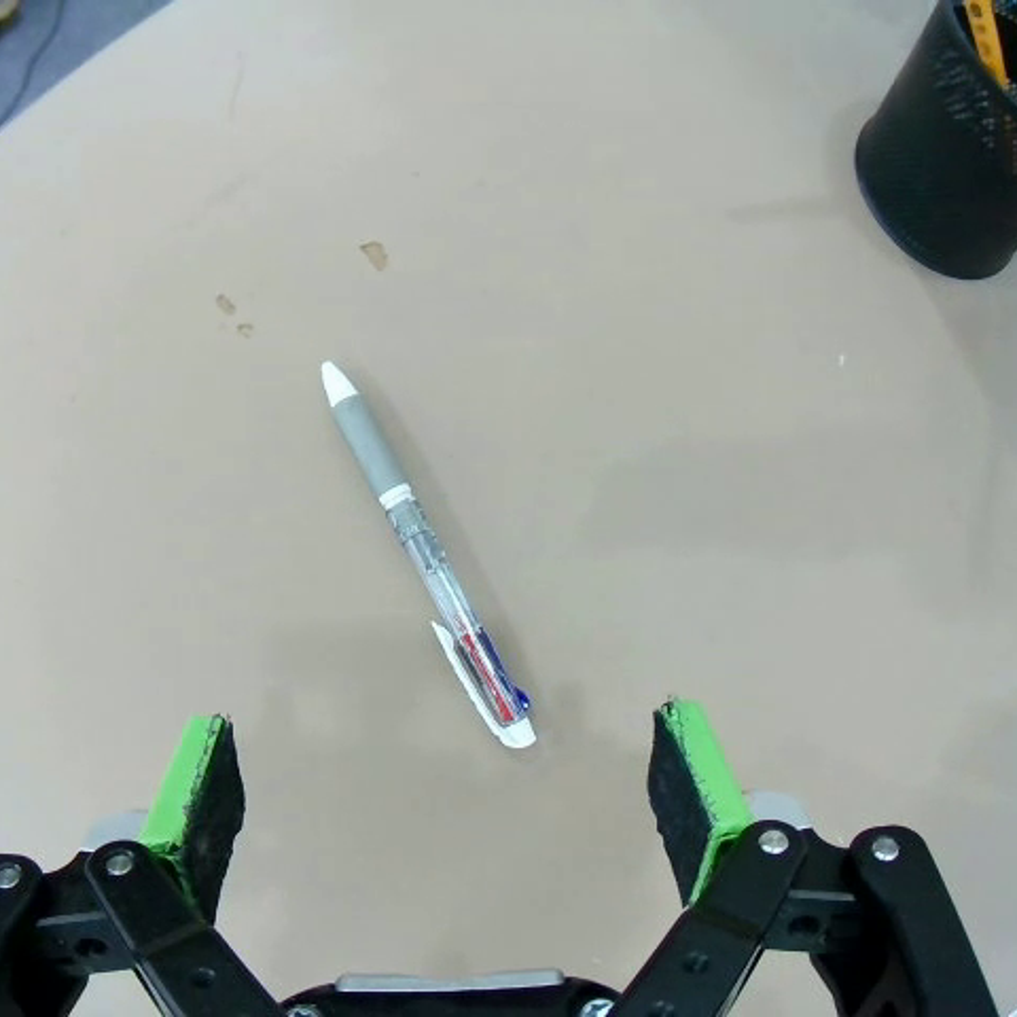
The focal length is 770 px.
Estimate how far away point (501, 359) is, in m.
0.25
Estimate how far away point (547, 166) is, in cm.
25.9
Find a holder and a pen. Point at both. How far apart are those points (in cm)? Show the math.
Holder: at (982, 138), depth ≈ 16.4 cm
Pen: at (420, 547), depth ≈ 24.2 cm
Offset in the image plane ≈ 20.7 cm
Depth offset = 24.2 - 16.4 = 7.8 cm
Straight-line distance = √(offset in the image plane² + depth offset²) = √(20.7² + 7.8²) = 22.1 cm
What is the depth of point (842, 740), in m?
0.22
